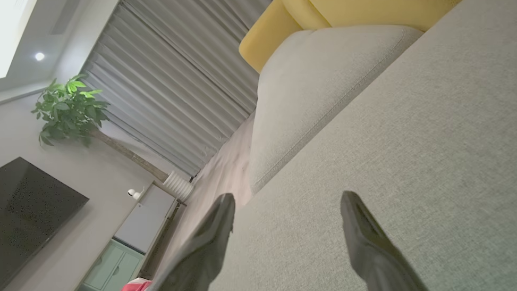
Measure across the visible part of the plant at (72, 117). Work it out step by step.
Physical size ≈ 66.9 cm
Edges: (64, 84), (79, 142)
Size in pixels = √((79 − 64)² + (142 − 84)²) = 60 px
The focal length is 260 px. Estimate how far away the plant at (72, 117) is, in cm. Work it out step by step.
Depth = focal length × physical size ÷ size in pixels = 260 × 66.9 ÷ 60 = 289.9 cm
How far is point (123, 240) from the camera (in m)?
2.330
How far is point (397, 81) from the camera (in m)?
0.340
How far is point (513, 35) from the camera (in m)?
0.231
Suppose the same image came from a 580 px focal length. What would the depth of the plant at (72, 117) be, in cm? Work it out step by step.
Depth = focal length × physical size ÷ size in pixels = 580 × 66.9 ÷ 60 = 646.7 cm
